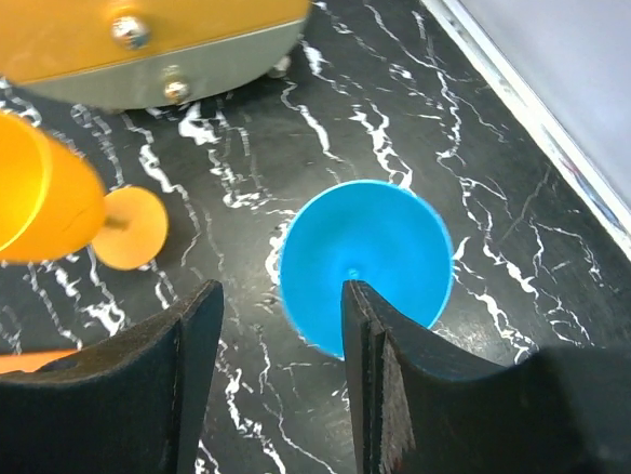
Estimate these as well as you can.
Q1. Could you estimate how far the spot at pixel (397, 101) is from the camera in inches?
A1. 14.9

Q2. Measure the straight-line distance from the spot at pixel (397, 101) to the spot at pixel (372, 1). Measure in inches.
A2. 3.9

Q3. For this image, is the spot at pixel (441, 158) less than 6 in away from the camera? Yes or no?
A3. No

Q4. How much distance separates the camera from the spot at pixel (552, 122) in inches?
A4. 14.5

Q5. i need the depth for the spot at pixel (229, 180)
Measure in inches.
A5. 14.9

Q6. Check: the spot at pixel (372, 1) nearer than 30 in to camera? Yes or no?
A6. Yes

